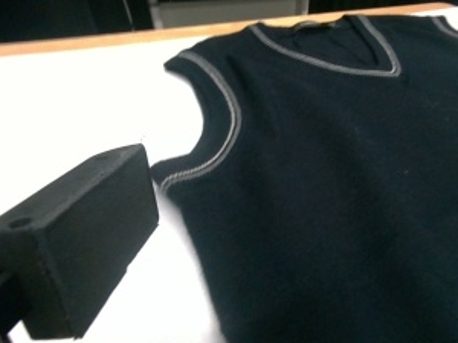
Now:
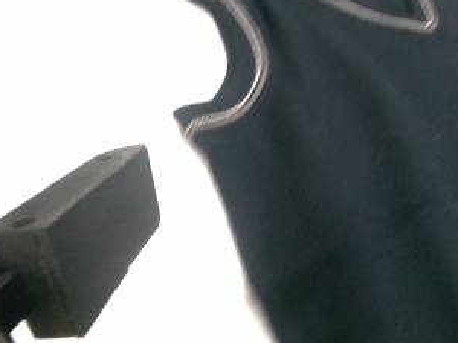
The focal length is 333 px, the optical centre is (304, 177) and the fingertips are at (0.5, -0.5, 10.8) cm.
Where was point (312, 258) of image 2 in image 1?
[284, 299]
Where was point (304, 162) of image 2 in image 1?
[275, 205]
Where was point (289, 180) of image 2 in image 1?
[260, 223]
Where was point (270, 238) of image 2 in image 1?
[242, 283]
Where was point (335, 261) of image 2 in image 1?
[307, 301]
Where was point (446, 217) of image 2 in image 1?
[419, 247]
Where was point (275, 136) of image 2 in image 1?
[247, 183]
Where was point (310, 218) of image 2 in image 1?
[282, 259]
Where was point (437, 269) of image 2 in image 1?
[411, 301]
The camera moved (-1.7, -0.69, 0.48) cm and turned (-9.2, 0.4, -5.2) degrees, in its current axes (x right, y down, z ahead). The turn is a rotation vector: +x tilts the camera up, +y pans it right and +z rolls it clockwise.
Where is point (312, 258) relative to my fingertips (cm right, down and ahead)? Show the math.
In image 1: (284, 299)
Lens distortion: small
With the camera's turn undone = (284, 299) rotated by (9.2, -0.4, 5.2) degrees = (274, 239)
Shift in x = 274 - 312 = -38 px
Pixels from centre = 274 - 304 = -30 px
Depth = (focal length · move right - pixels from centre · move ahead) / shift = (333 · (-1.7) - (-30) · 0.48) / (-38) = (-566.1 - (-14.4)) / (-38) = -551.7 / (-38) = 14.5 cm
Right of the camera = (x - centre x) · depth / focal length = (312 - 304) · 14.5 / 333 = 0.3 cm
Down from the camera = (y - centre y) · depth / focal length = (258 - 177) · 14.5 / 333 = 3.5 cm
From the fingertips = (right, down, depth) - fingertips = (0.3, 3.5, 14.5) - (0.5, -0.5, 10.8) = (-0.2, 4.0, 3.7) cm
Would closing now pinch that exact spot? no
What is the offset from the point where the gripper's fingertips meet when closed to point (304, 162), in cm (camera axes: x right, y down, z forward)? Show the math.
In image 1: (275, 205)
Lens distortion: small
With the camera's turn undone = (275, 205) rotated by (9.2, -0.4, 5.2) degrees = (273, 149)
Shift in x = 273 - 304 = -31 px
Pixels from centre = 273 - 304 = -31 px
Depth = (focal length · move right - pixels from centre · move ahead) / shift = (333 · (-1.7) - (-31) · 0.48) / (-31) = (-566.1 - (-14.88)) / (-31) = -551.22 / (-31) = 17.8 cm
Right of the camera = (x - centre x) · depth / focal length = (304 - 304) · 17.8 / 333 = 0.0 cm
Down from the camera = (y - centre y) · depth / focal length = (162 - 177) · 17.8 / 333 = -0.8 cm
From the fingertips = (right, down, depth) - fingertips = (0.0, -0.8, 17.8) - (0.5, -0.5, 10.8) = (-0.5, -0.3, 7.0) cm
Would closing now pinch that exact spot? no
